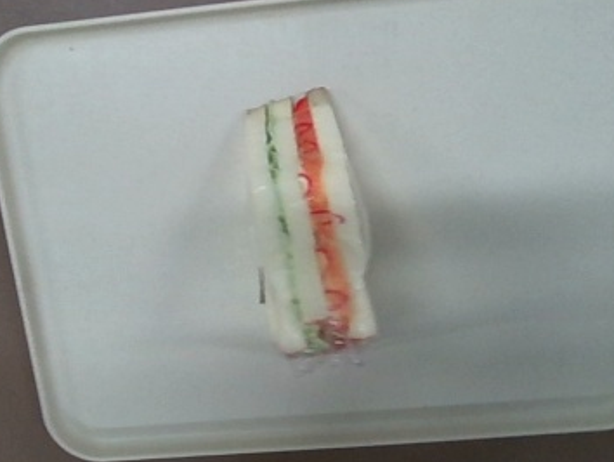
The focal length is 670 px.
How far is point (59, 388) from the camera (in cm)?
43.0
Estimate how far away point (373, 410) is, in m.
0.420
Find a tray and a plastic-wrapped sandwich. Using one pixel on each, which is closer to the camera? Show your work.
Tray: pixel (507, 101), depth ≈ 36.7 cm
Plastic-wrapped sandwich: pixel (311, 228), depth ≈ 32.5 cm
Depths: 32.5 < 36.7
Closer to the camera: plastic-wrapped sandwich
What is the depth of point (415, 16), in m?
0.359
